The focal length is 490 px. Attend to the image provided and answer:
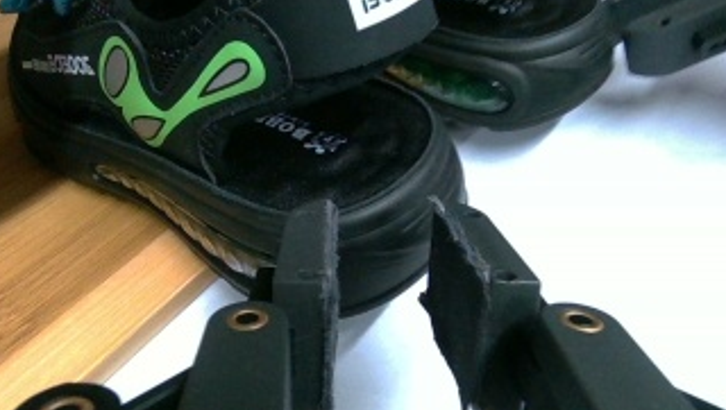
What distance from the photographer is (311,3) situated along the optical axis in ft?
0.309

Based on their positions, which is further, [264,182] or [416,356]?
[416,356]

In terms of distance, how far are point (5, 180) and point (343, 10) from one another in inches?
5.65

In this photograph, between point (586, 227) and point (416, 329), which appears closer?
point (416, 329)

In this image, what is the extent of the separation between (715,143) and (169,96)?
0.204m

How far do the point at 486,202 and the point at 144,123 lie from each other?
11.4 centimetres

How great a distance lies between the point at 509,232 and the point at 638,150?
7.1 centimetres

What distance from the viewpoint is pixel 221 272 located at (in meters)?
0.141

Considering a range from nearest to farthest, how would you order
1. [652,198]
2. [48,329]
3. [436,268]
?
[436,268], [48,329], [652,198]

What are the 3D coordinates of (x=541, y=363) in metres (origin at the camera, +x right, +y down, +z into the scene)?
(0.025, 0.022, 0.069)

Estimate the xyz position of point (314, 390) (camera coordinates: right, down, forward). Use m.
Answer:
(-0.008, 0.028, 0.075)

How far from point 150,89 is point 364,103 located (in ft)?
0.178

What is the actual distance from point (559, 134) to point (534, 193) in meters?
0.036

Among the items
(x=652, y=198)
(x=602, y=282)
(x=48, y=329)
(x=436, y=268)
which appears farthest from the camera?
(x=652, y=198)

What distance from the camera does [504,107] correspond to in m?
0.166

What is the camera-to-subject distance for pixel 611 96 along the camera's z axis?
0.709 feet

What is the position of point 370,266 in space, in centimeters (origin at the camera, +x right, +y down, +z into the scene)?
(0.1, 1.3, 10.2)

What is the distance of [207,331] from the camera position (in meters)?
0.064

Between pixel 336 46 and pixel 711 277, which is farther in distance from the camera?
pixel 711 277

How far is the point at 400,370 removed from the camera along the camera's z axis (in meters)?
0.137

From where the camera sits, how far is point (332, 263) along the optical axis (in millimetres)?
78

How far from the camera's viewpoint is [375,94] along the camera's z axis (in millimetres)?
136

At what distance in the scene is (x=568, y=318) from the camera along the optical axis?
7.1cm
